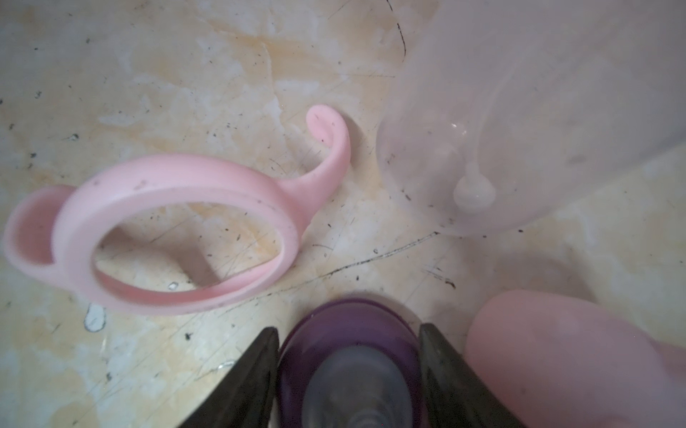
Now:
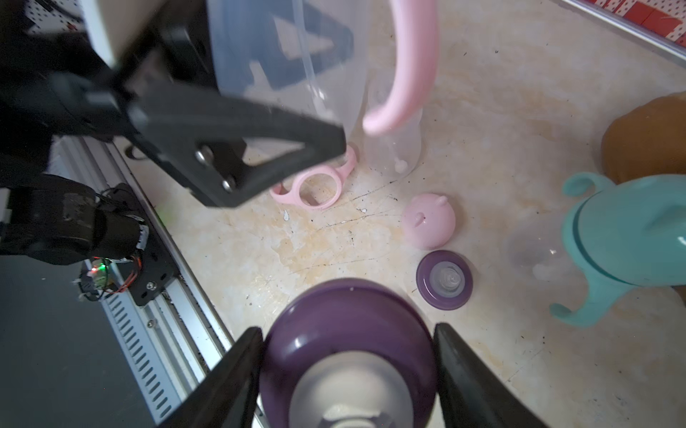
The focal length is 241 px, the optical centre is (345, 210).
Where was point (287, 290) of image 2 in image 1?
out of view
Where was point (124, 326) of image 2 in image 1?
out of view
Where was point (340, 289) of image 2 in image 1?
moved
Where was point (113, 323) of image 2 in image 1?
out of view
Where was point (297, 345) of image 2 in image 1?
moved
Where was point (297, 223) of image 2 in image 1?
[129, 345]
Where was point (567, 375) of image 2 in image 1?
out of view
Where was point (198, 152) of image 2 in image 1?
moved
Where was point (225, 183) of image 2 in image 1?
moved
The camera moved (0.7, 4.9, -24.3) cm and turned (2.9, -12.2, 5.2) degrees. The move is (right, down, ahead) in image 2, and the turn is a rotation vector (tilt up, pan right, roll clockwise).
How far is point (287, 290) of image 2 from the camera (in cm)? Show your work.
In image 1: out of view, so can't triangulate
Depth ≈ 33.6 cm
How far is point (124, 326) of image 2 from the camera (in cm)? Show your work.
In image 1: out of view, so can't triangulate
Depth ≈ 35.3 cm
